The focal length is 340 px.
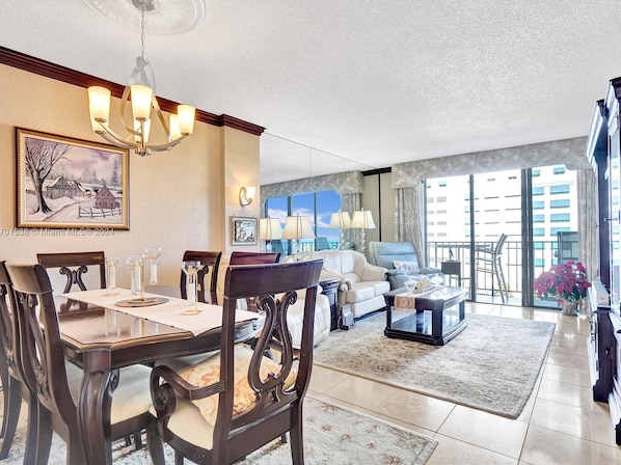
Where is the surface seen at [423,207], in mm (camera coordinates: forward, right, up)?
(6610, 2168, 490)

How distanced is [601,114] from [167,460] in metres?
3.34

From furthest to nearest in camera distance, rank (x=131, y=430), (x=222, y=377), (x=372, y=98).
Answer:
(x=372, y=98)
(x=131, y=430)
(x=222, y=377)

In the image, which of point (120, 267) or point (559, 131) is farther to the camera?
point (559, 131)

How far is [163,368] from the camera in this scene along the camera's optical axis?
1.29 metres

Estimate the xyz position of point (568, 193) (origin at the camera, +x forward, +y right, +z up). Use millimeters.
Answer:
(5265, 3971, 600)

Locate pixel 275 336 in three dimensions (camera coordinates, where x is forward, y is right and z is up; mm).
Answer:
(2057, -208, -622)

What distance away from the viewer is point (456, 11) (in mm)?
2156

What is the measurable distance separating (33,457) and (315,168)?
5.97m

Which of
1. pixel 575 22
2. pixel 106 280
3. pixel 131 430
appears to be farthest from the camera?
pixel 106 280

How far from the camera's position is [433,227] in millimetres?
6670

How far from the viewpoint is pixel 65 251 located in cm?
298

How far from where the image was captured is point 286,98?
3.53m

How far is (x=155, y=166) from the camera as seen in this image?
3612 mm

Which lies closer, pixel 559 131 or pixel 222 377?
pixel 222 377

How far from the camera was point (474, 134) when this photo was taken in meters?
4.79

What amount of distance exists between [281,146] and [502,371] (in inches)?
162

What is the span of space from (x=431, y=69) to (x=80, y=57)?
9.30 feet

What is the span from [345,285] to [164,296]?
255 cm

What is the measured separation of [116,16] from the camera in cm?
215

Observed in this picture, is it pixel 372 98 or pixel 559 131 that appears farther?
pixel 559 131

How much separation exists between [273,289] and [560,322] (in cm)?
491

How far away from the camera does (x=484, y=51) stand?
8.59 ft
